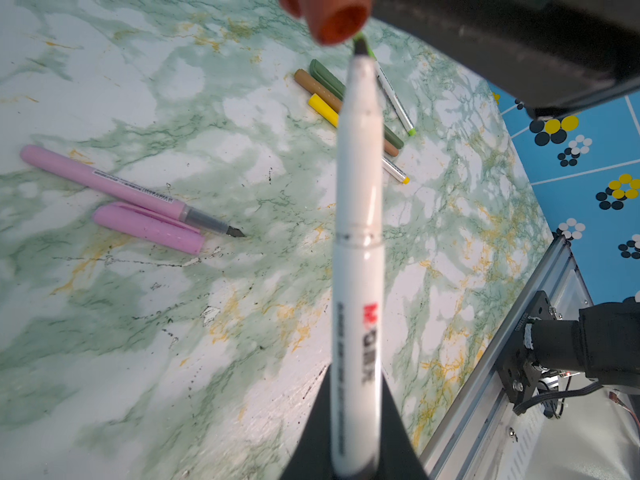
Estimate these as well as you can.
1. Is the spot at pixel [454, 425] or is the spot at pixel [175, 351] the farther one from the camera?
The spot at pixel [454, 425].
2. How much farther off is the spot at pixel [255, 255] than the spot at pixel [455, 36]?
~16.8 centimetres.
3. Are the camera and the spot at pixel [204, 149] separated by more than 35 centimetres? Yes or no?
No.
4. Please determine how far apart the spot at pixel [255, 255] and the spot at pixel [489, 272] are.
~33.6 centimetres.
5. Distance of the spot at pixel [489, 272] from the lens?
~37.0 centimetres.
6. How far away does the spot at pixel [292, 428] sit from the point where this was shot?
~20.7 centimetres.
